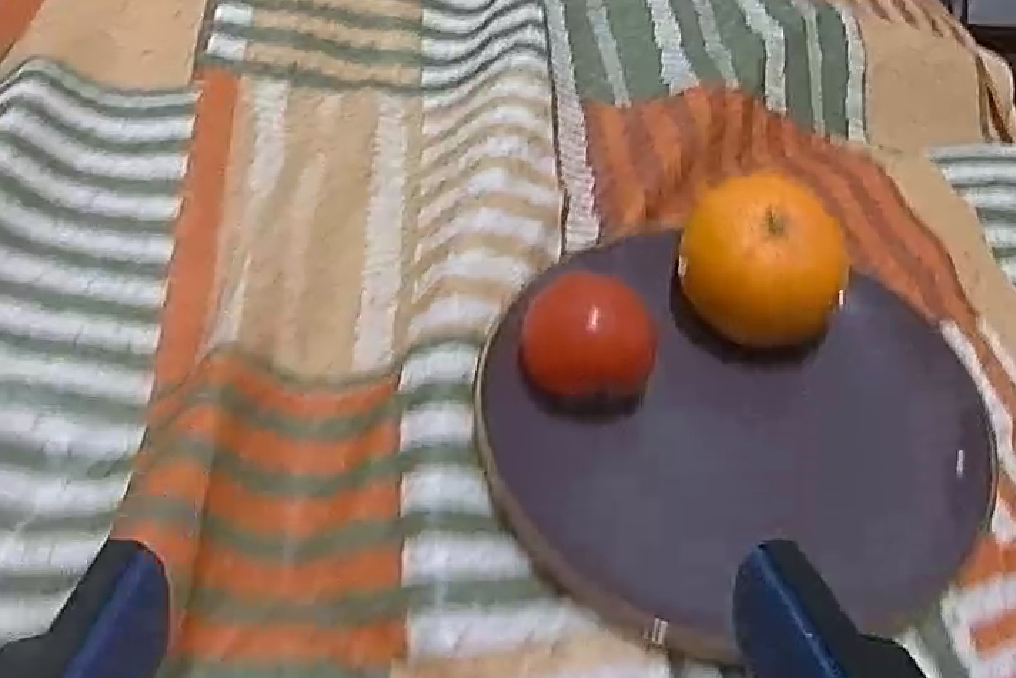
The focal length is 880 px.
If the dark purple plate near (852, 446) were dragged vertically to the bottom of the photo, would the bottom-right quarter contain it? yes
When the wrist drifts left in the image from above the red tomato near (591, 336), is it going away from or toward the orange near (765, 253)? away from
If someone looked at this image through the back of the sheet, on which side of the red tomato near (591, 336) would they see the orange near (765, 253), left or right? left
